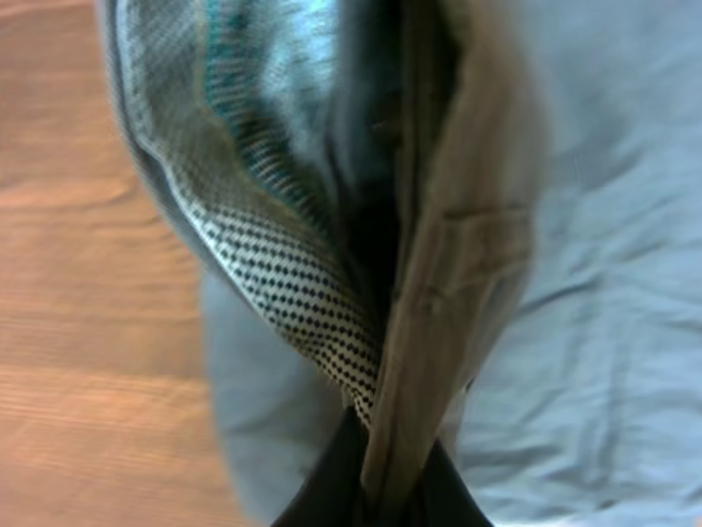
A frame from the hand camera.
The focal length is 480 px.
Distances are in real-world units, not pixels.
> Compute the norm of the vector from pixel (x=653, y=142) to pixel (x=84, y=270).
0.320 m
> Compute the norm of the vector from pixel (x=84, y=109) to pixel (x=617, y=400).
0.328 m
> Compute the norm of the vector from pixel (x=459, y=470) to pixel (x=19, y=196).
0.306 m
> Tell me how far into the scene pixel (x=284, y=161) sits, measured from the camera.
0.234 m
